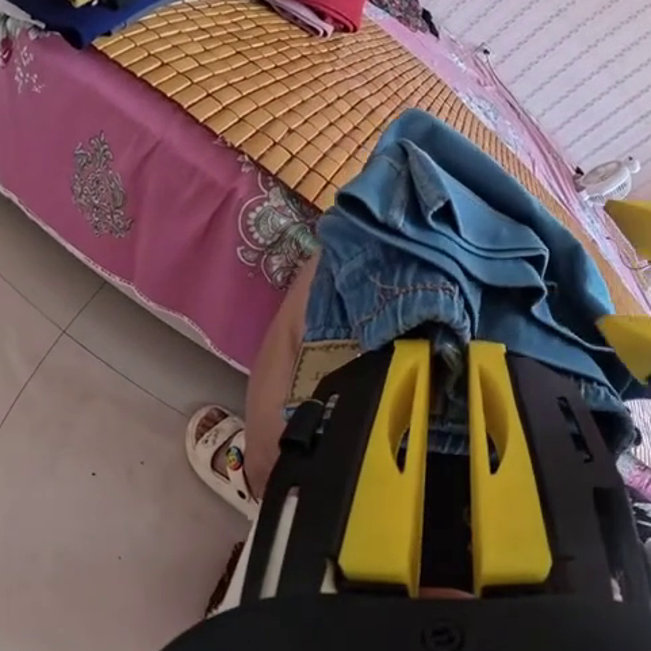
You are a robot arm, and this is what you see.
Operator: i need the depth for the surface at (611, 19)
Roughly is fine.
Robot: It's 1.43 meters away.
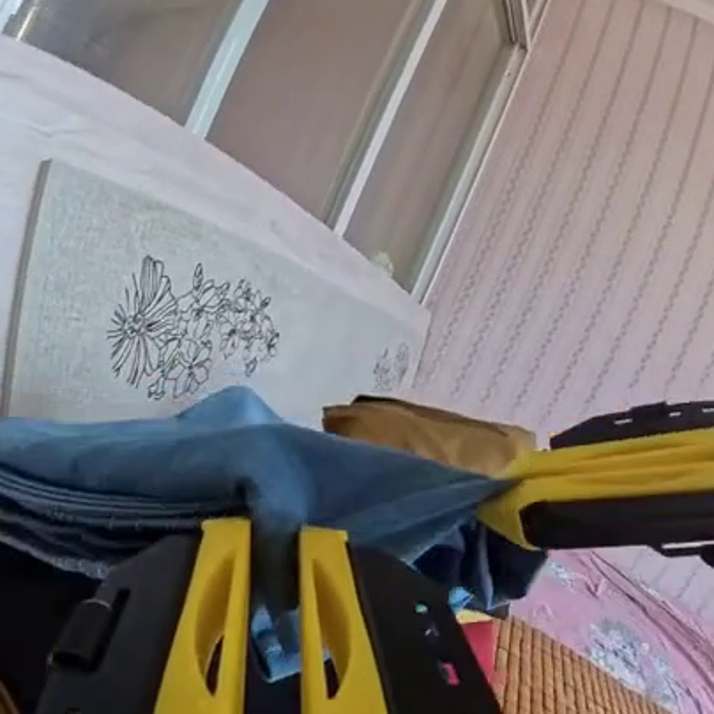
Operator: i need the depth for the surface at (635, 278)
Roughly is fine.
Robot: It's 2.31 meters away.
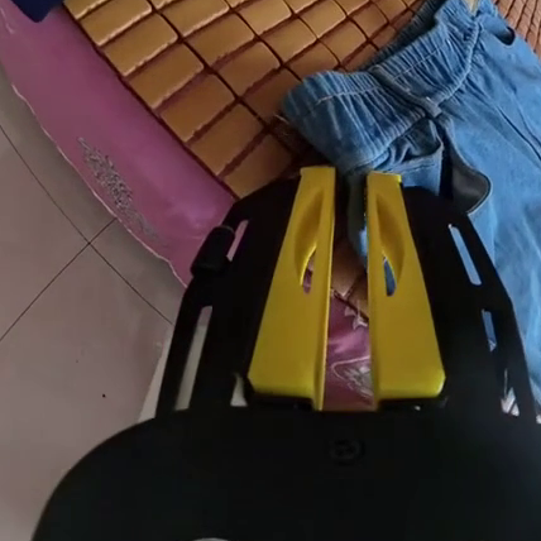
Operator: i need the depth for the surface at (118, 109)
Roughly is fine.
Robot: It's 0.20 meters away.
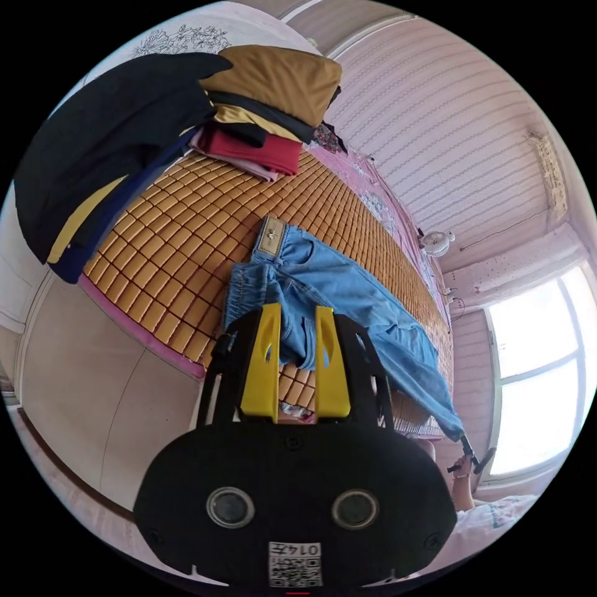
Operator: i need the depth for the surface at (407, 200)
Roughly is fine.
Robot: It's 1.77 meters away.
